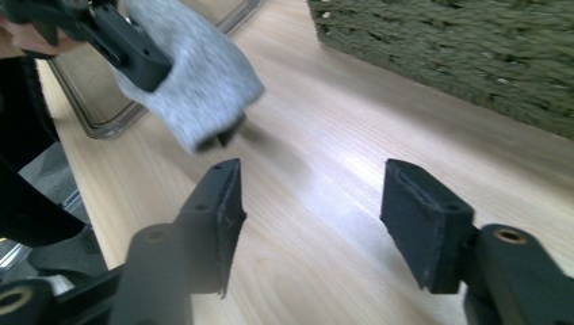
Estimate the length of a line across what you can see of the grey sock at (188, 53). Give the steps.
Real size: about 5.1 cm
Edges: (143, 103), (213, 26)
Apparent size = sqrt((213 - 143)^2 + (103 - 26)^2) = 104 px
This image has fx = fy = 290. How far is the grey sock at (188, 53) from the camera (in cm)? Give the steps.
Depth = focal length * real size / apparent size = 290 * 5.1 / 104 = 14.2 cm
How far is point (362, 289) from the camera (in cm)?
12.3
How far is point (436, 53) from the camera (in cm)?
14.0
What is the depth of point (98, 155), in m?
0.23
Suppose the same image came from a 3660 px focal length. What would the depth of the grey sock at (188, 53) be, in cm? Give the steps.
Depth = focal length * real size / apparent size = 3660 * 5.1 / 104 = 179.5 cm
